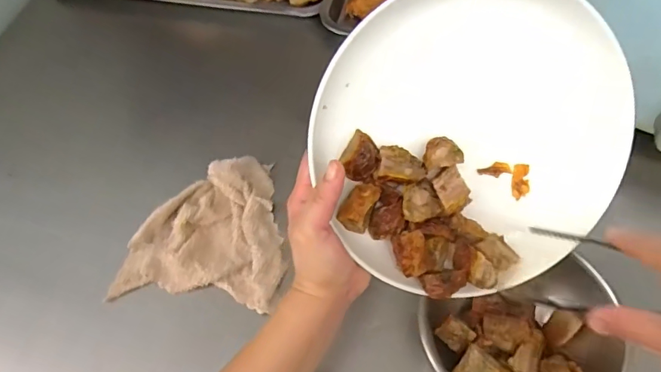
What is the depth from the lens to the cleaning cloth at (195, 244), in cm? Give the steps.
Edge pixels: (119, 269), (287, 269)
Actual span parallel to the image plane ≈ 17.0 cm
Span in the image = 287 − 119 = 168 px
Focal length ≈ 480 px
Depth = focal length × actual span ÷ span in the image = 480 × 17.0 ÷ 168 = 48.6 cm
